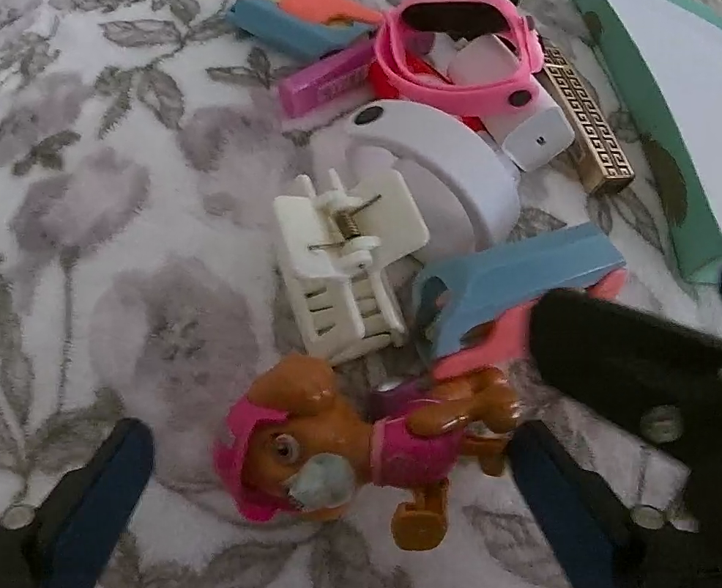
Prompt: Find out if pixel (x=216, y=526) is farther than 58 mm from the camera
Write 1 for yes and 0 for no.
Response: 1

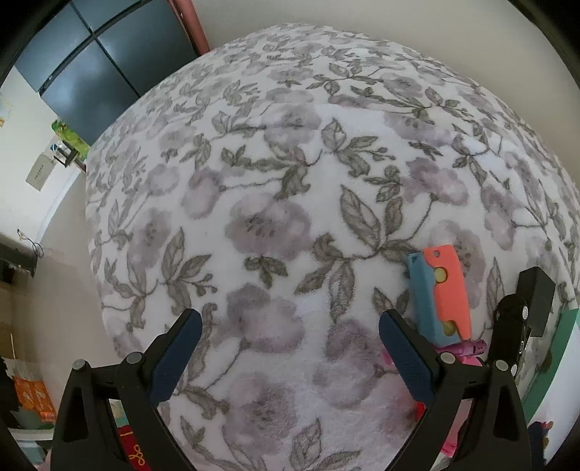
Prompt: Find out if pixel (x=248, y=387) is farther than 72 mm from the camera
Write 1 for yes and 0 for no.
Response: 1

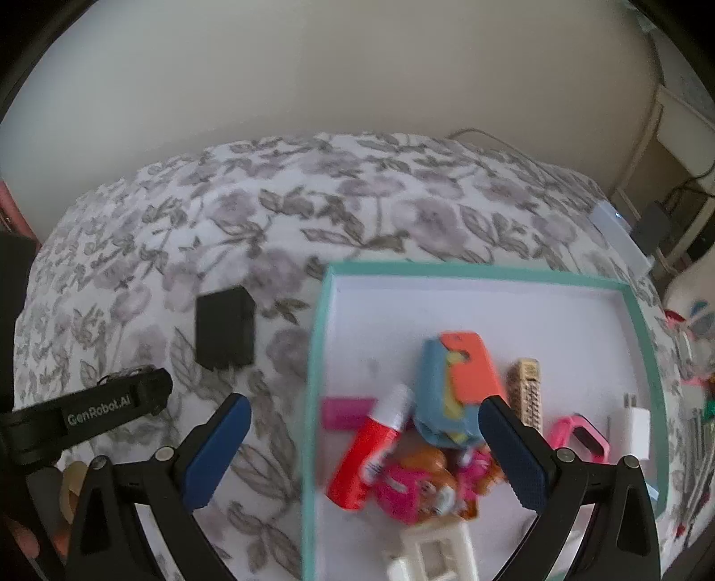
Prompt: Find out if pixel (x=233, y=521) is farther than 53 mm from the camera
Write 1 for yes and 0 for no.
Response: 1

